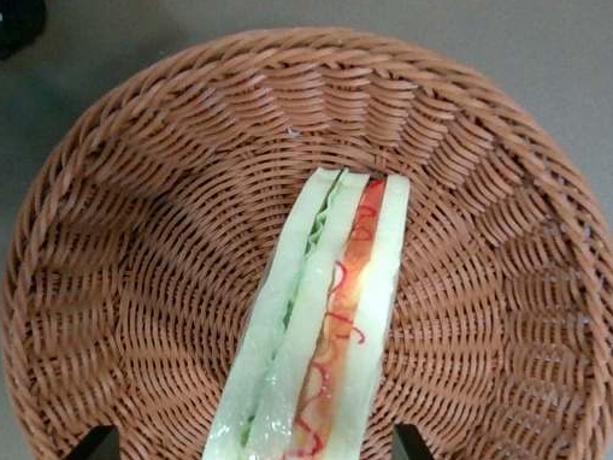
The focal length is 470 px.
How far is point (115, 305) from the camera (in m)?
0.265
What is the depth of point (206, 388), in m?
0.269
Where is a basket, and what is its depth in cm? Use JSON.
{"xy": [155, 211], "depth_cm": 25.3}
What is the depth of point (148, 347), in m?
0.267
